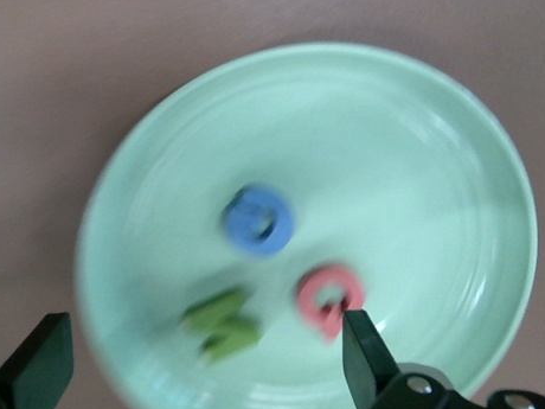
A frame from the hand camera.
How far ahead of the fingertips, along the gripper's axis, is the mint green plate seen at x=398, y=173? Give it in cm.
5.2
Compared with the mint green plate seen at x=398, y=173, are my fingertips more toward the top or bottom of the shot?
bottom
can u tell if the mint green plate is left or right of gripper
right
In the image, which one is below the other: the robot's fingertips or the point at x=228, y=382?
the point at x=228, y=382
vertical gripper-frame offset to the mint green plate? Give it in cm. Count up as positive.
+4.4
